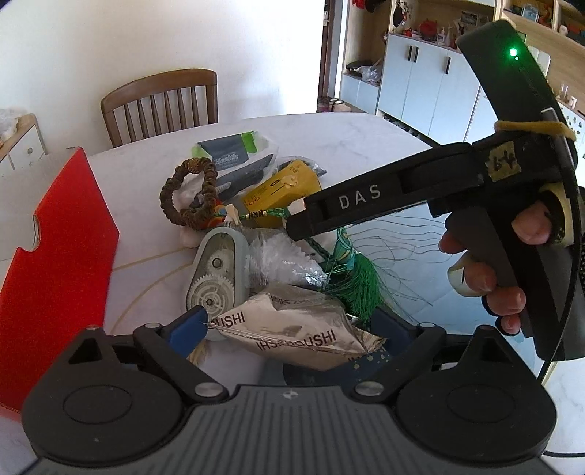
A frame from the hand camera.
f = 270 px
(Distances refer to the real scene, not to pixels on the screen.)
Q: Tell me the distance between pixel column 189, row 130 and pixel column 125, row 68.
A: In the real scene, pixel column 189, row 130 and pixel column 125, row 68 are separated by 712mm, point to point.
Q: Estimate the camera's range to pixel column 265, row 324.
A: The camera's distance to pixel column 265, row 324 comes out to 143mm.
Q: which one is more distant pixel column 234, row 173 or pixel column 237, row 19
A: Between pixel column 237, row 19 and pixel column 234, row 173, the one that lies farther from the camera is pixel column 237, row 19.
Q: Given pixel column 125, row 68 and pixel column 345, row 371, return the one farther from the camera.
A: Between pixel column 125, row 68 and pixel column 345, row 371, the object deeper in the scene is pixel column 125, row 68.
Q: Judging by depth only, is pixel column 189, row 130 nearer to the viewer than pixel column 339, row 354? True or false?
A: false
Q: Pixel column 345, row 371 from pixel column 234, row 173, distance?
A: The real-world distance between pixel column 345, row 371 and pixel column 234, row 173 is approximately 190mm.
